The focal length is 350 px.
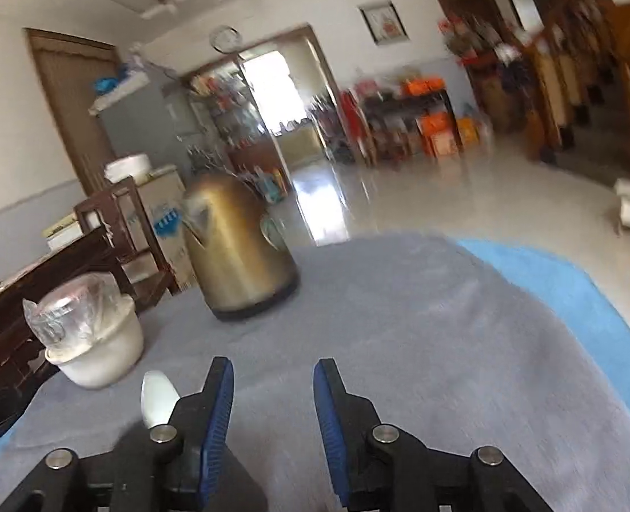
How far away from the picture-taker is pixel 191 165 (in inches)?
101.76

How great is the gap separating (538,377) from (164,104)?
286.6 cm

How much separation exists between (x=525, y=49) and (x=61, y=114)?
11.515 ft

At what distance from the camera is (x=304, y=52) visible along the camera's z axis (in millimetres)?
3909

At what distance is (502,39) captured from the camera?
3672 mm

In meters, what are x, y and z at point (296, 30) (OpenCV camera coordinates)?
(-0.128, -2.729, 3.619)

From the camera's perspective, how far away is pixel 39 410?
404 millimetres

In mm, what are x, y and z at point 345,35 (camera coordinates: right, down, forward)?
(446, -2668, 3671)

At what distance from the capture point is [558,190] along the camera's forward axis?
186.3 cm

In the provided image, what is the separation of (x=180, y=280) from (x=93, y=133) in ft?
5.135

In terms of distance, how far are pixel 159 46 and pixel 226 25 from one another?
2.935 ft

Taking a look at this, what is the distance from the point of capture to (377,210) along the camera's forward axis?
2.597m

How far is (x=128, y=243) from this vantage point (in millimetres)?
1469

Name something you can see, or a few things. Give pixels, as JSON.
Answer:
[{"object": "floor", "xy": [322, 209]}]

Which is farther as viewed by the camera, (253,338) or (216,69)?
(216,69)

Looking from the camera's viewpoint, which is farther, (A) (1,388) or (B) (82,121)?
(B) (82,121)

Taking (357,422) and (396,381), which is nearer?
(357,422)

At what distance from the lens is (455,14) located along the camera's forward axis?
11.607 feet
